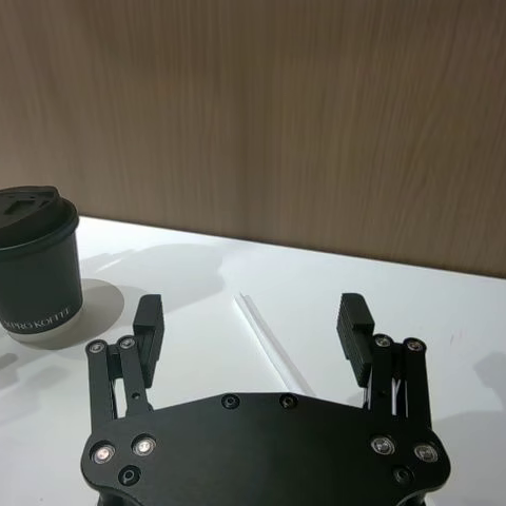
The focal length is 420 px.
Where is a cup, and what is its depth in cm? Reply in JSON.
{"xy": [23, 269], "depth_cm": 28.3}
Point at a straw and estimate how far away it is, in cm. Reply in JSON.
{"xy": [270, 342], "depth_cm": 32.6}
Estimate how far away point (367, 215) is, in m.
0.399
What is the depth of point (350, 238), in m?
0.417
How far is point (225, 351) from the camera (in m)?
0.322
